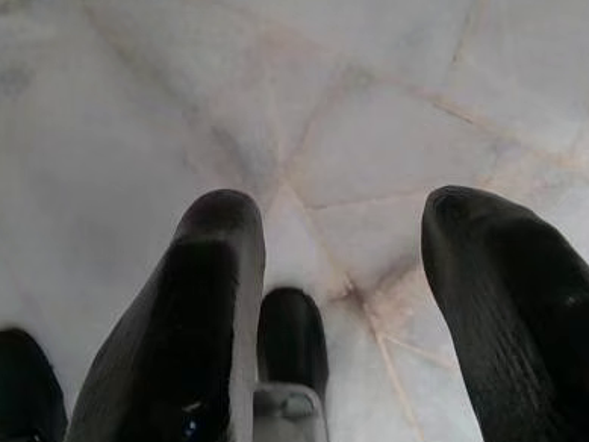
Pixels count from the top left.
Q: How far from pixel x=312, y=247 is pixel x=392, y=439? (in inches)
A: 8.4 in
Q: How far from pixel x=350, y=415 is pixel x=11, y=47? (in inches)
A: 21.9 in
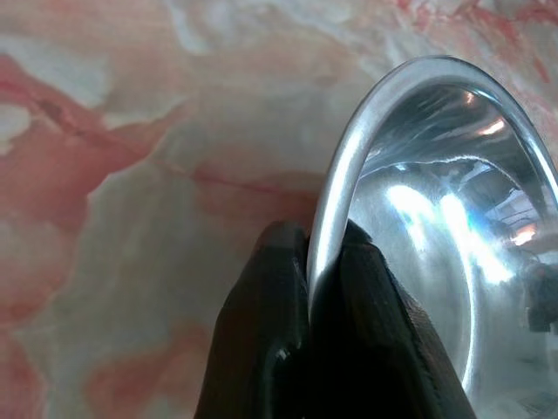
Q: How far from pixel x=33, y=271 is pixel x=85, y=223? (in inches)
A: 0.8 in
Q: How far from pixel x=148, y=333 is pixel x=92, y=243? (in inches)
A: 1.3 in
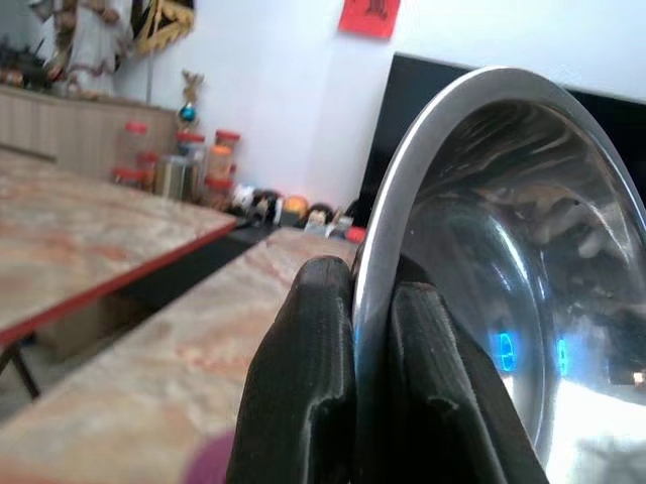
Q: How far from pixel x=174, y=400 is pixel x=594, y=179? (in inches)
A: 14.1 in
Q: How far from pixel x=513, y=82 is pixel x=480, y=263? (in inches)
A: 2.8 in
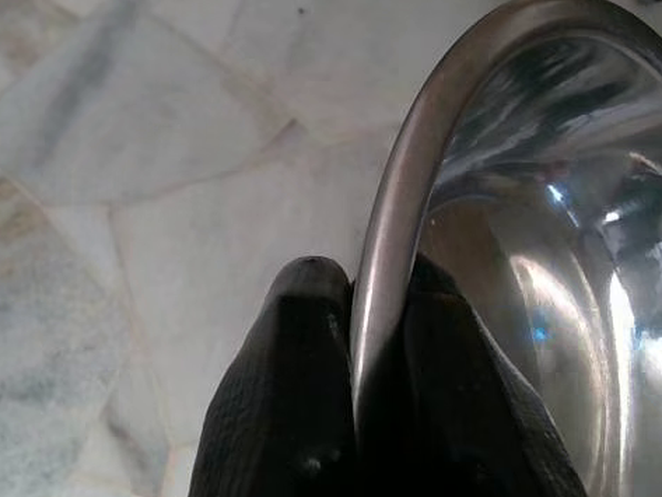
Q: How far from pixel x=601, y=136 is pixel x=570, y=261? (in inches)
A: 1.5 in
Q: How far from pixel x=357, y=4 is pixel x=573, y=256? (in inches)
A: 32.8 in
